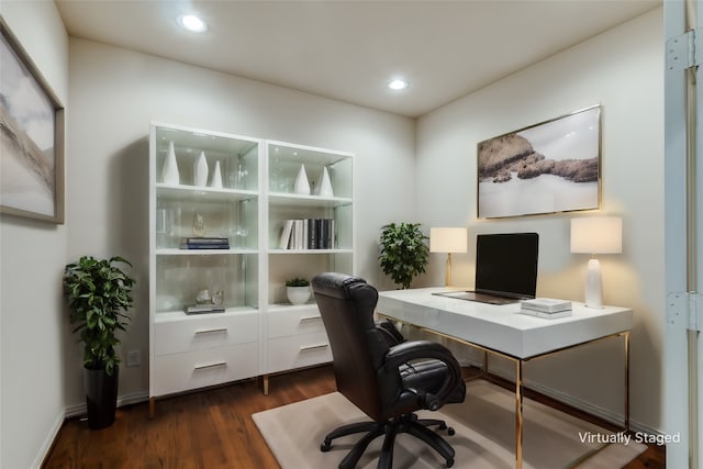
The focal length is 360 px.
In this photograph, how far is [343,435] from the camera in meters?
2.06

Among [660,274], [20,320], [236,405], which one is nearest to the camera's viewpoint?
[20,320]

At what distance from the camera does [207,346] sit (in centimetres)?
263

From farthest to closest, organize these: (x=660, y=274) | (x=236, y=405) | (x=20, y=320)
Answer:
(x=236, y=405) → (x=660, y=274) → (x=20, y=320)

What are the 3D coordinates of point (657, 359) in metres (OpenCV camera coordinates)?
(1.86, 0.76, 2.17)

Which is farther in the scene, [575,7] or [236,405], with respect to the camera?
[236,405]

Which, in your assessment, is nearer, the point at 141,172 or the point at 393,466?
the point at 393,466

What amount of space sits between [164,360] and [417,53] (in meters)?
2.91

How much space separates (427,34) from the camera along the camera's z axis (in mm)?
2488

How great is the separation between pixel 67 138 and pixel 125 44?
0.81 metres

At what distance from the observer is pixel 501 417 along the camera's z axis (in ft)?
7.95

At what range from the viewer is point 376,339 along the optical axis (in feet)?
5.39

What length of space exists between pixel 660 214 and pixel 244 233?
9.67ft

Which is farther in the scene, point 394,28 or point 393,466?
point 394,28

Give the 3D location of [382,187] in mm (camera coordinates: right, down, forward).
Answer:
(343, -517, 3902)

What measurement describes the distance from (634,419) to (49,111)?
4.00 m

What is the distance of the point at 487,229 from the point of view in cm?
327

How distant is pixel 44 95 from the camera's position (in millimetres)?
1927

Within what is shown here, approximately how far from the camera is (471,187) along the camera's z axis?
3418 millimetres

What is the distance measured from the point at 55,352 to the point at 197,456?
108cm

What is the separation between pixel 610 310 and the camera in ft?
7.10

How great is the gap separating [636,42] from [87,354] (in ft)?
13.2

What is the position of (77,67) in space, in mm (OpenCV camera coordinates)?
(-1924, -1172, 2504)
